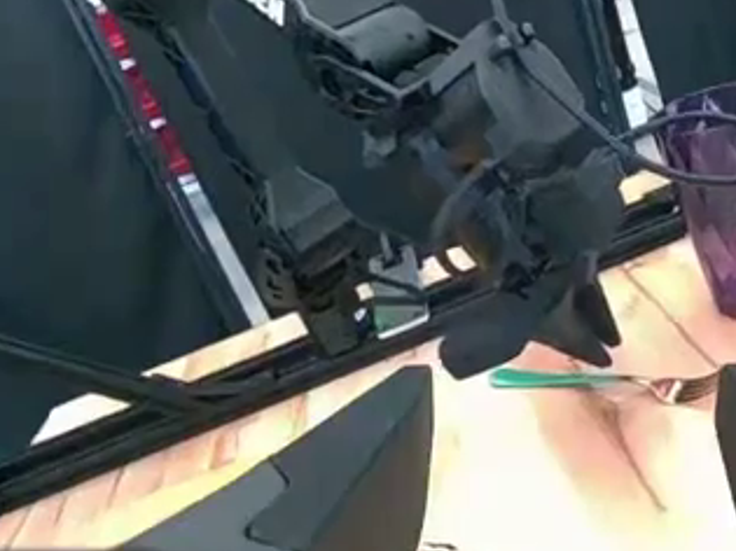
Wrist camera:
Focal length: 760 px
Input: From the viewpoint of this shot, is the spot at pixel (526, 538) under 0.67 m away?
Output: yep
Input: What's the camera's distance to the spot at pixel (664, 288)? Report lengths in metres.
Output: From the lens, the spot at pixel (664, 288) is about 0.61 m away.
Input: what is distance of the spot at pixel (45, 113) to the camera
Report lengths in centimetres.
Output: The spot at pixel (45, 113) is at a depth of 136 cm.
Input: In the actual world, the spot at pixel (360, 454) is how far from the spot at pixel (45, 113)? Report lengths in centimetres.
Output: From the spot at pixel (360, 454) to the spot at pixel (45, 113) it is 142 cm.
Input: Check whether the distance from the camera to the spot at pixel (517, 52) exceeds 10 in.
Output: yep
